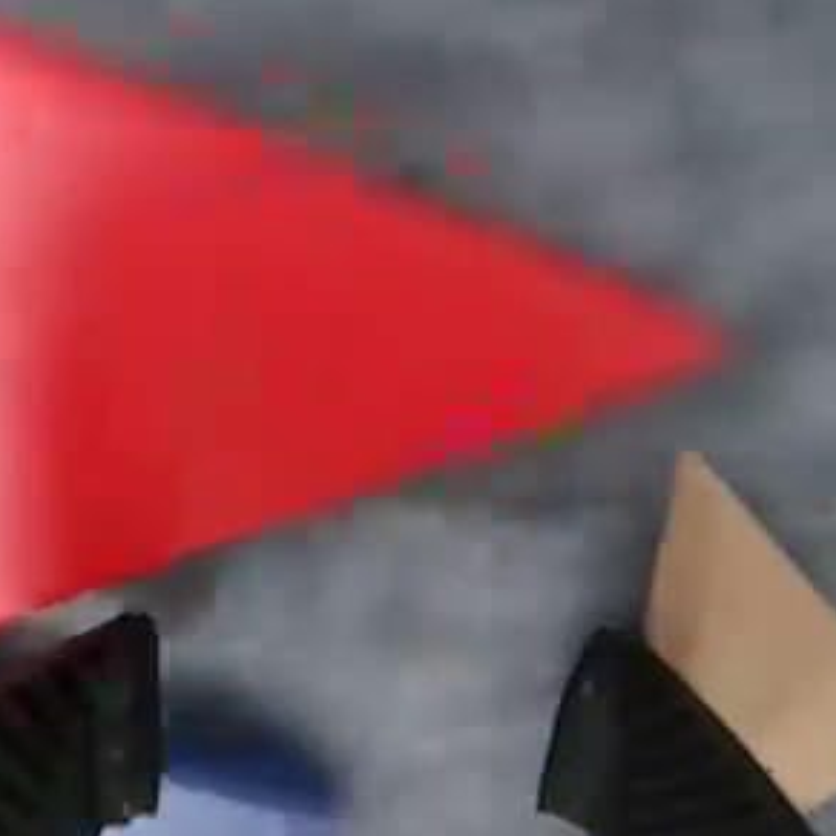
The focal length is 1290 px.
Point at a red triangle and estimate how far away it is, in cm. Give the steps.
Pixel: (162, 395)
Endpoints: (44, 39), (225, 542)
Apparent size = √((225 − 44)² + (542 − 39)²) = 535 px
Actual size ≈ 4.5 cm
Distance from the camera = focal length × actual size ÷ apparent size = 1290 × 4.5 ÷ 535 = 10.9 cm
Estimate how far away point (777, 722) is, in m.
0.123
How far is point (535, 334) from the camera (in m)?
0.108
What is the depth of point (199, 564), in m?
0.124
